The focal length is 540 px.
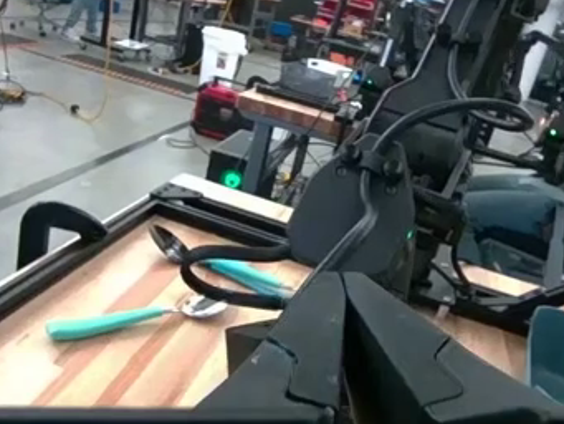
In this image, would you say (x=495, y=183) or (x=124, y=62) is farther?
(x=124, y=62)

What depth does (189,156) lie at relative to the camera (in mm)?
3620

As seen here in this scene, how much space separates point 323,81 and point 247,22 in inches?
138.14

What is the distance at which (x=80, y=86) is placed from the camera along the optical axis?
464.1 centimetres

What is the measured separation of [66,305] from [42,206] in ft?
0.479

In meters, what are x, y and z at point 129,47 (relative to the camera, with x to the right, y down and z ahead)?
(-1.500, -1.629, 5.295)

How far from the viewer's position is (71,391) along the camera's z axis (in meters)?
0.438

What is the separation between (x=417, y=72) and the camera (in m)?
0.392

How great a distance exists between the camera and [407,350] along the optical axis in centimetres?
7.1

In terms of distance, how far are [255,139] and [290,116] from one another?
19.8 cm

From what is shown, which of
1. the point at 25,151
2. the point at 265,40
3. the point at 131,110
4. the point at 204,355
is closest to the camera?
the point at 204,355

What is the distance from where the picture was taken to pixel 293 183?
2.745 metres

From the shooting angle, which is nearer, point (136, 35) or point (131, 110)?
point (131, 110)

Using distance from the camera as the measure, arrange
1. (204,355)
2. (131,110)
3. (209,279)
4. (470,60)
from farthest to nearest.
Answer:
(131,110) > (209,279) > (204,355) > (470,60)

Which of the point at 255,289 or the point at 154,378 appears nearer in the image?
the point at 154,378

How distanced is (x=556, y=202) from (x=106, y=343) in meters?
1.572

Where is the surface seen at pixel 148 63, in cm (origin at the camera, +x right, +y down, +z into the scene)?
(-137.1, -152.1, 550.0)

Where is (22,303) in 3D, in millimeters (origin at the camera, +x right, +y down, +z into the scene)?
(-251, 89, 524)

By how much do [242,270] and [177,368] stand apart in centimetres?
18.6

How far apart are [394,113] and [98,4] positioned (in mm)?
5599

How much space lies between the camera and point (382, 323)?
0.081 metres

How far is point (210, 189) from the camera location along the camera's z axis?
86.8cm

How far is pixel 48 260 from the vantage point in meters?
0.575
